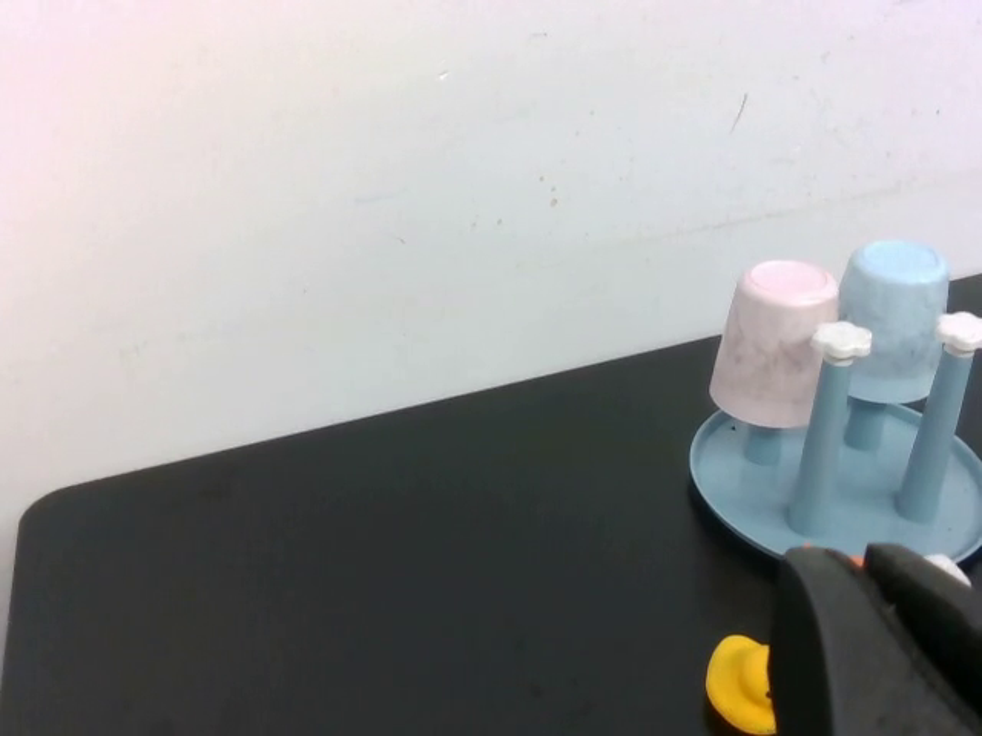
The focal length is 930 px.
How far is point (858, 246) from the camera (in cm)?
82.9
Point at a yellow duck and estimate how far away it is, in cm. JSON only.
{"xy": [738, 689], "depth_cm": 46.9}
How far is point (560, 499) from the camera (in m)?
0.617
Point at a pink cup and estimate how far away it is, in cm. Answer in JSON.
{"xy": [764, 374], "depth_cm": 57.3}
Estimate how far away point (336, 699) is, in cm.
48.5
